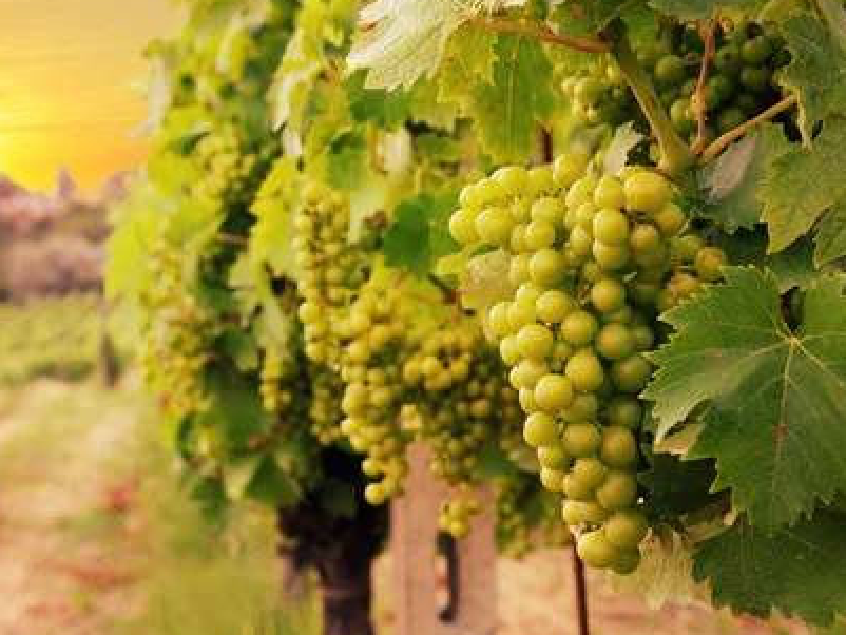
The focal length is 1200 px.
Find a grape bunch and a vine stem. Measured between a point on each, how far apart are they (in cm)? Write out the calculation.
Grape bunch: pixel (585, 328), depth ≈ 57.0 cm
Vine stem: pixel (627, 58), depth ≈ 62.6 cm
Gap across the image ≈ 14.3 cm
Depth gap = 62.6 - 57.0 = 5.6 cm
Distance = √(gap across the image² + depth gap²) = √(14.3² + 5.6²) = 15.4 cm
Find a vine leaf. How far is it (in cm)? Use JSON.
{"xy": [785, 395], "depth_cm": 53.1}
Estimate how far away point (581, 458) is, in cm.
56.7
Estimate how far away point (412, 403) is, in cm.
93.3
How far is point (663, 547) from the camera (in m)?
0.611
